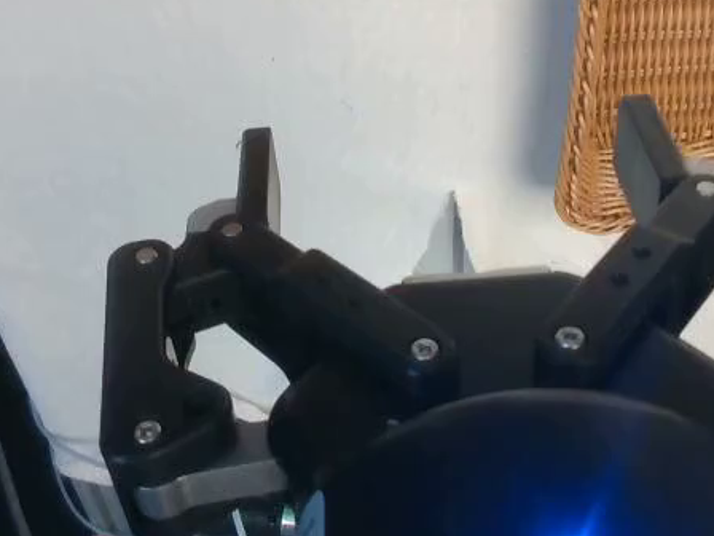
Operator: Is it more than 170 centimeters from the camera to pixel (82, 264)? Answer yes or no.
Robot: no
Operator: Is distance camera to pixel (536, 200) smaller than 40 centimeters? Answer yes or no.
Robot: no
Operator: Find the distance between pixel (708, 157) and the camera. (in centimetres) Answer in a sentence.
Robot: I'd say 65.9 centimeters.
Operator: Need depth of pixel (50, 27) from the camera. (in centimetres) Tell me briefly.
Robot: Roughly 60.0 centimeters.
